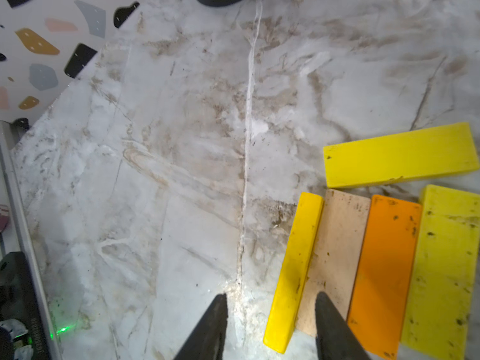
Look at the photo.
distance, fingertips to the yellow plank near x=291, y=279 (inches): 1.6
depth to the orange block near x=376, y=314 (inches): 5.1
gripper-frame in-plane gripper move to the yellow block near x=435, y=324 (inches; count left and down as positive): (-3.6, +1.2)
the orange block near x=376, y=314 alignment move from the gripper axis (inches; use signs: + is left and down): (-2.5, +1.4)
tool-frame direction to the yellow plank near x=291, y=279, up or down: down
